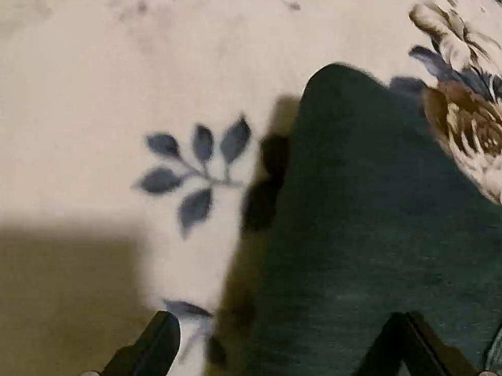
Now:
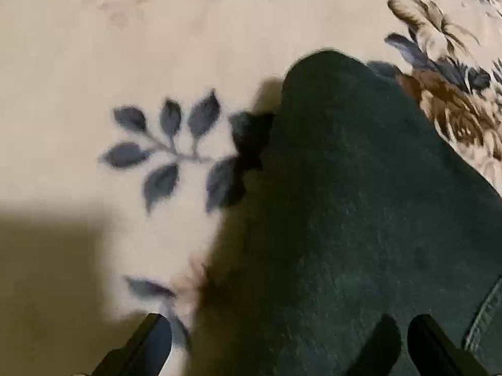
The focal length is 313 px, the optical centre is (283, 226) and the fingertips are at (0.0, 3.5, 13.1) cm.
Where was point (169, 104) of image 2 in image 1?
[200, 130]
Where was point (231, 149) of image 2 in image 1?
[263, 174]
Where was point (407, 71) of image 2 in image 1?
[432, 84]
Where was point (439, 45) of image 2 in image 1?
[462, 54]
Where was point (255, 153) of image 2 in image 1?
[281, 174]
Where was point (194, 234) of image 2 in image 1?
[228, 257]
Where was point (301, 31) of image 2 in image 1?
[326, 50]
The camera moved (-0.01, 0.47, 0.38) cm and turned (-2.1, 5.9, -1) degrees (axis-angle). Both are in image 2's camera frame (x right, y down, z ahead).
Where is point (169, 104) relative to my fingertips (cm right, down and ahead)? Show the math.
Match in image 1: (200, 130)
Lens distortion: too large to triangulate
Depth ~ 13.1 cm
Right of the camera ~ -5.3 cm
Down from the camera ~ -5.7 cm
From the fingertips = (right, down, depth) - fingertips = (-5.3, -5.7, 13.1) - (0.0, 3.5, 13.1) = (-5.3, -9.2, 0.0) cm
Would the fingertips close on that exact spot? no
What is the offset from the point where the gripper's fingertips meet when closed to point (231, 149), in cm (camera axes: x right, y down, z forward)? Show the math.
Match in image 1: (263, 174)
Lens distortion: too large to triangulate
Depth ~ 14.0 cm
Right of the camera = (x - centre x) * depth / focal length = (231 - 283) * 14.0 / 313 = -2.3 cm
Down from the camera = (y - centre y) * depth / focal length = (149 - 226) * 14.0 / 313 = -3.4 cm
From the fingertips = (right, down, depth) - fingertips = (-2.3, -3.4, 14.0) - (0.0, 3.5, 13.1) = (-2.3, -6.9, 0.9) cm
Would the fingertips close on that exact spot? no
